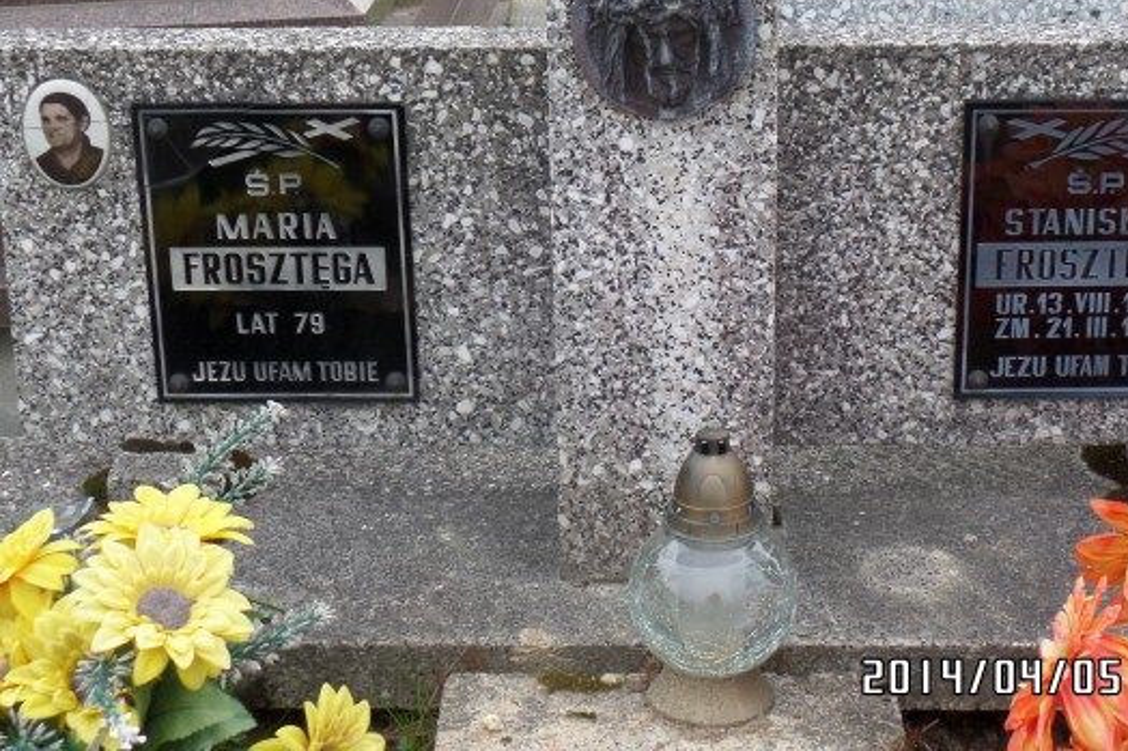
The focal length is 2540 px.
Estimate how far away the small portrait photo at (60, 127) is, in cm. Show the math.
Edge pixels: (67, 79), (67, 188)
Physical size ~ 9.9 cm
Size in pixels = 188 - 79 = 109 px
Distance = focal length * physical size / size in pixels = 2540 * 9.9 / 109 = 230.7 cm
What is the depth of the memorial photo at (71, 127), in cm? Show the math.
Edge pixels: (66, 79), (66, 188)
Physical size ~ 9.9 cm
Size in pixels = 188 - 79 = 109 px
Distance = focal length * physical size / size in pixels = 2540 * 9.9 / 109 = 230.7 cm
